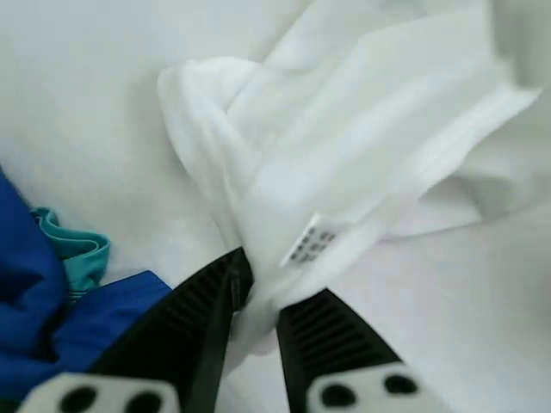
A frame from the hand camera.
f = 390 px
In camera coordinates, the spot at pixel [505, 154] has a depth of 192 mm.
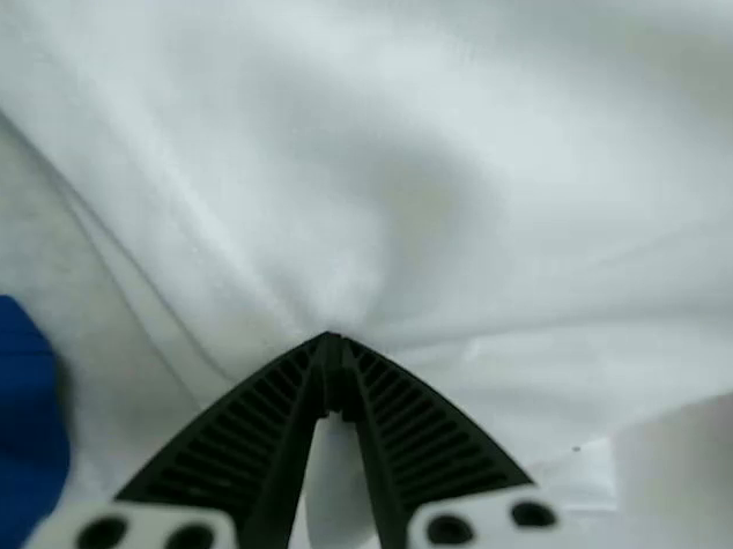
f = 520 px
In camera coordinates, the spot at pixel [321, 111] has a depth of 118 mm.
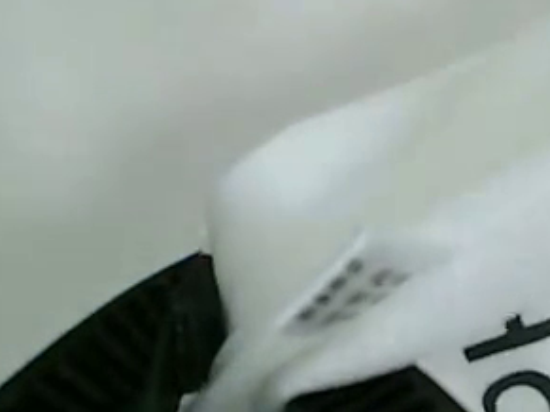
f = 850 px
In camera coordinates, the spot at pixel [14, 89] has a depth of 175 mm.
